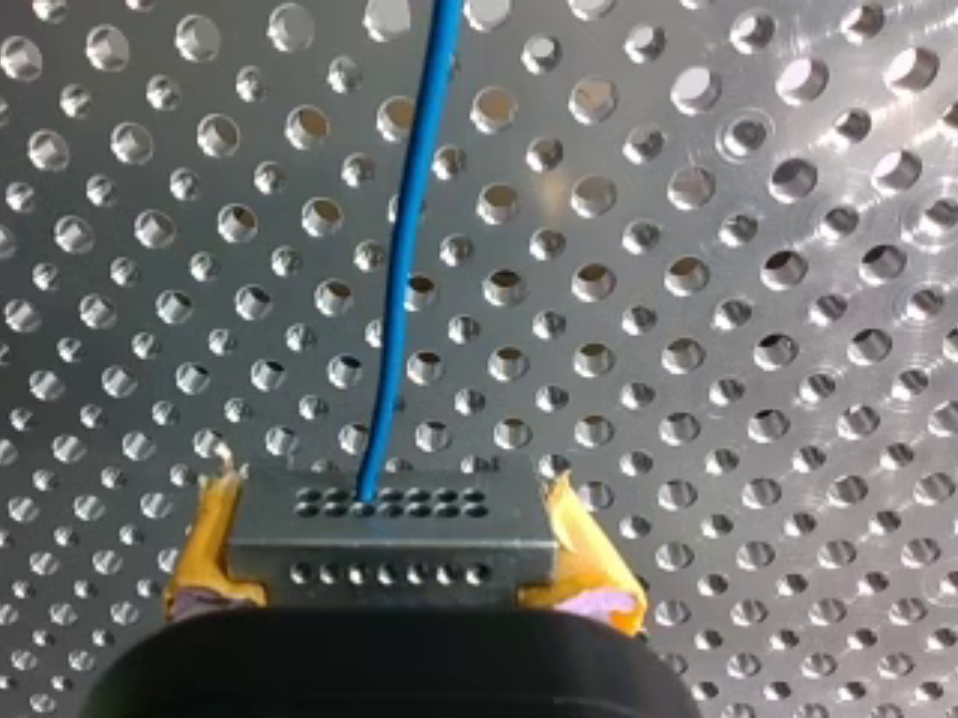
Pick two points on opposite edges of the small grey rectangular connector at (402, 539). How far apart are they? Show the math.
Real span ≈ 4.1 cm
Endpoints: (232, 537), (555, 542)
Apparent span = sqrt((555 - 232)^2 + (542 - 537)^2) = 323 px
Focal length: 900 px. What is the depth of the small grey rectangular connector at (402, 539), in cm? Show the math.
Distance = focal length * real span / apparent span = 900 * 4.1 / 323 = 11.4 cm
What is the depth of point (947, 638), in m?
0.246
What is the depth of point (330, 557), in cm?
11.5
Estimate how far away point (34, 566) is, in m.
0.272
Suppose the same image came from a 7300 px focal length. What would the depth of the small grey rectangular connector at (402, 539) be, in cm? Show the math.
Distance = focal length * real span / apparent span = 7300 * 4.1 / 323 = 92.7 cm
